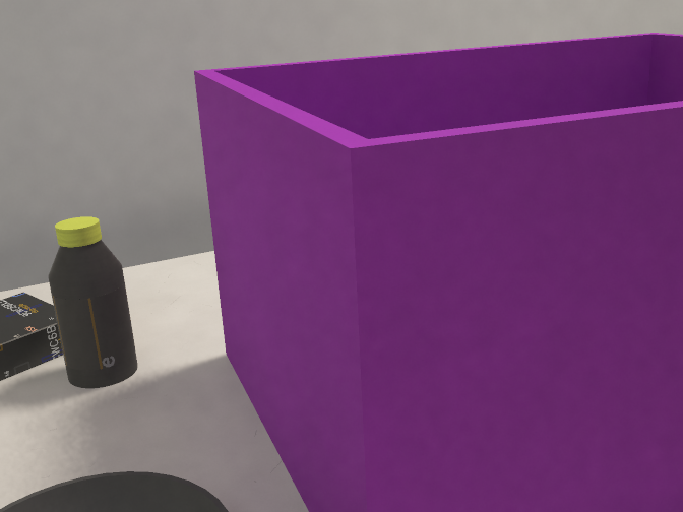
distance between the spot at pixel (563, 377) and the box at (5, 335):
44.0 cm
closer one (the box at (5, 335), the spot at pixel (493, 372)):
the spot at pixel (493, 372)
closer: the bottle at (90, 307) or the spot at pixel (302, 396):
the spot at pixel (302, 396)
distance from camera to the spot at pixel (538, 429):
33.9 cm
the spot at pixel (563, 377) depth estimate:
33.5 cm
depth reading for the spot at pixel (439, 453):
32.3 cm
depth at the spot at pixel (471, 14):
103.0 cm
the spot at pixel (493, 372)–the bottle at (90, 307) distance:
33.0 cm
